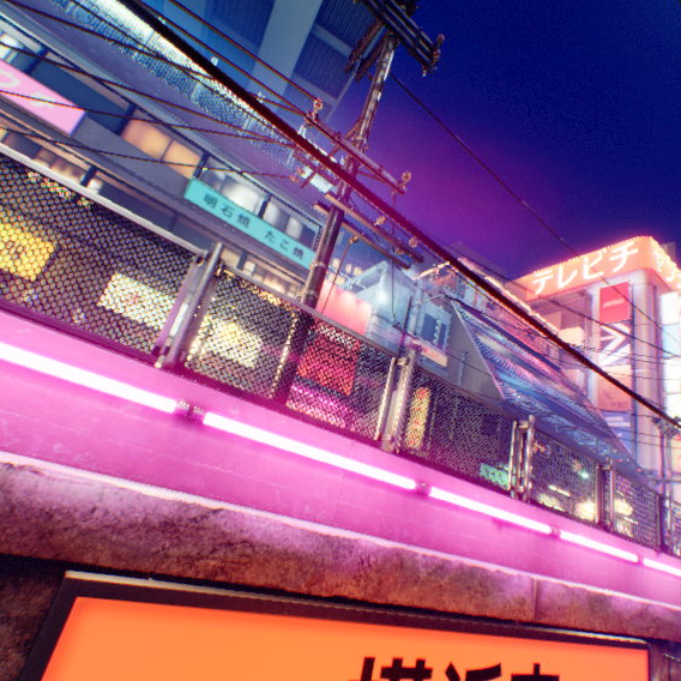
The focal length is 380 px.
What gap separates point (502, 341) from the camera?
29196 millimetres

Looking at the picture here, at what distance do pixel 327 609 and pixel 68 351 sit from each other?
2.49 m

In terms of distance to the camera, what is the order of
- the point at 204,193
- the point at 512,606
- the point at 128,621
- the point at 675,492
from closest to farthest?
the point at 128,621
the point at 512,606
the point at 204,193
the point at 675,492

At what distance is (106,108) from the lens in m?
13.8

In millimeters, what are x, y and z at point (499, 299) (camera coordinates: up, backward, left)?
(227, -2139, -880)

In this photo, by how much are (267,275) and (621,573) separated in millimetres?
14060

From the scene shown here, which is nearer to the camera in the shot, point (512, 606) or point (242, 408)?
point (242, 408)

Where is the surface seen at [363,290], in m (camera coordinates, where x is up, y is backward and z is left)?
(3.04, -23.73, -1.43)

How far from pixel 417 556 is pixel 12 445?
295 cm

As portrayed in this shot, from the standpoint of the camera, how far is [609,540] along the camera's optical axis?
5.77 meters

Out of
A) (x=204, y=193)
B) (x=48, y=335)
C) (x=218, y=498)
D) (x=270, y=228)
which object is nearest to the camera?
(x=48, y=335)

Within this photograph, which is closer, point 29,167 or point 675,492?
point 29,167

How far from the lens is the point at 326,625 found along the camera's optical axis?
2.62 meters

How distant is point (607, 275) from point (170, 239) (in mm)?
48889

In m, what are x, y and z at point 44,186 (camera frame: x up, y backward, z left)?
(4.88, -12.25, 9.40)

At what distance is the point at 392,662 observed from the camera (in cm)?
285

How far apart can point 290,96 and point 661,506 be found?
96.9 feet

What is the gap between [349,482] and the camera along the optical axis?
348cm

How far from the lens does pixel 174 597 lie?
2163 millimetres

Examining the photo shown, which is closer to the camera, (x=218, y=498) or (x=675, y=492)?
(x=218, y=498)

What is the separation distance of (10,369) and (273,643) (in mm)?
2373

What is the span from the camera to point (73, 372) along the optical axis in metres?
2.32

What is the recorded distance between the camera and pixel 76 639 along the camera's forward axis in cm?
190
